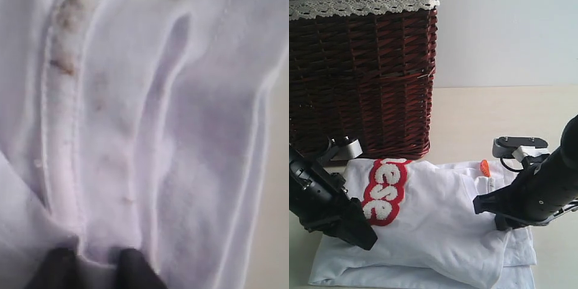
[request] What distance is the T-shirt located at (95, 257) from the robot's fingertips?
1: 1.6 centimeters
2: 3.3 centimeters
[reply] 1
